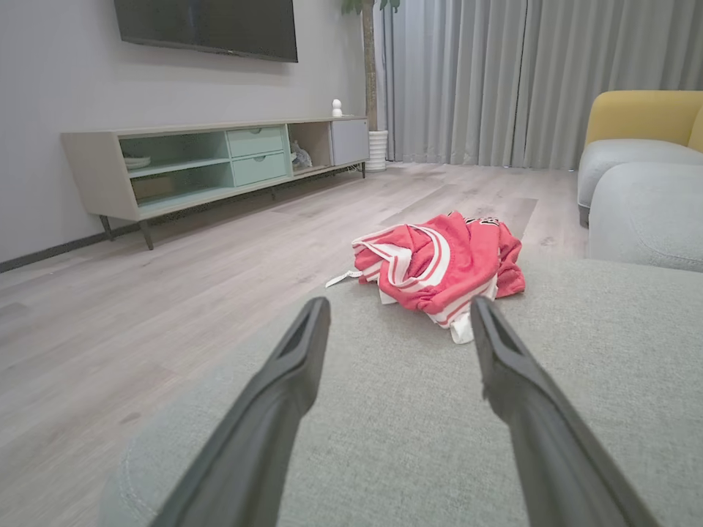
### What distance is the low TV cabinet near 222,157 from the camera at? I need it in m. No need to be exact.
Depth: 2.0 m.

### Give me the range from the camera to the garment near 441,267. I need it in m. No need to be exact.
Approximately 0.4 m.

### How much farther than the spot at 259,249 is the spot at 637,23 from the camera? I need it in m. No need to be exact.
That's about 0.9 m.

